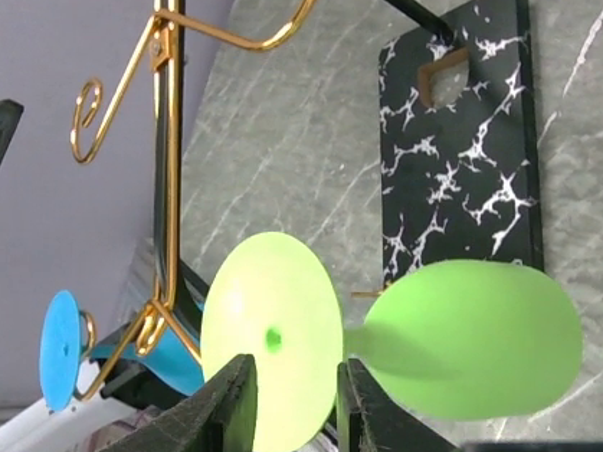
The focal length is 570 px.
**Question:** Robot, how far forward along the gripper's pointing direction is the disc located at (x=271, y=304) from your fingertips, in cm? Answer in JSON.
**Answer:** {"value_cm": 3.8}

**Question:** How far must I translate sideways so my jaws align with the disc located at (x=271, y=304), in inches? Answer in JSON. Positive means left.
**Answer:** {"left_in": 0.5}

